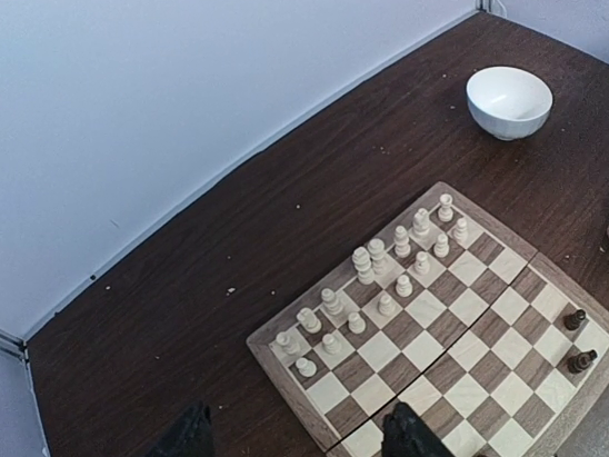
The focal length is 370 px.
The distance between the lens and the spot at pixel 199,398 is 37.8 cm.
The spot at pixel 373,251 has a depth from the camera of 34.9 cm.
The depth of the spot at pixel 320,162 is 52.7 cm.
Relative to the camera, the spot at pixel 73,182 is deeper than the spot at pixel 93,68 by 6.9 cm.
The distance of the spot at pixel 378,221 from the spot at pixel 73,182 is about 41.4 cm.
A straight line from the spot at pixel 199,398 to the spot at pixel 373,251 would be 24.9 cm long.
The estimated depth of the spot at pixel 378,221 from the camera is 44.4 cm.
